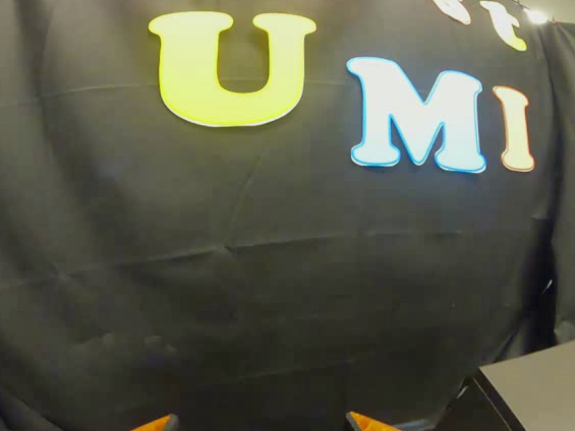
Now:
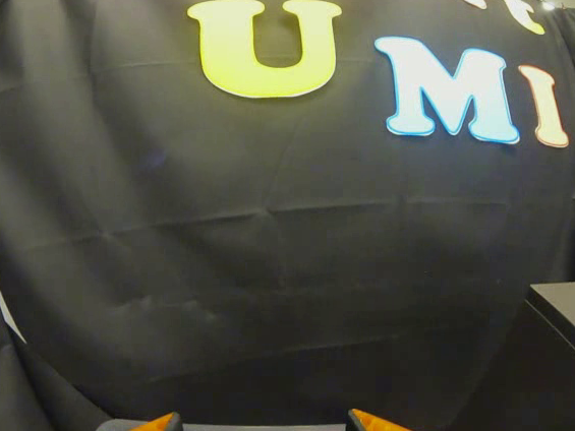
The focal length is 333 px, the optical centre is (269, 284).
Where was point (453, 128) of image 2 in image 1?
[419, 158]
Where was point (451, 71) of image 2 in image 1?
[423, 96]
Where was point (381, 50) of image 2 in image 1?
[353, 72]
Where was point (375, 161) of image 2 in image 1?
[336, 193]
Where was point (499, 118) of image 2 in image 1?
[467, 146]
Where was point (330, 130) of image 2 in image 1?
[293, 155]
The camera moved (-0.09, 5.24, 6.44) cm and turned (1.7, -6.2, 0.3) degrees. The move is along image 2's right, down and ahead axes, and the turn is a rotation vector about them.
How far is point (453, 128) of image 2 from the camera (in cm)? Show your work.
Match in image 1: (419, 158)
Lens distortion: too large to triangulate
Depth ≈ 56.0 cm
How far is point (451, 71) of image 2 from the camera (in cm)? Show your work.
Match in image 1: (423, 96)
Lens distortion: too large to triangulate
Depth ≈ 50.3 cm
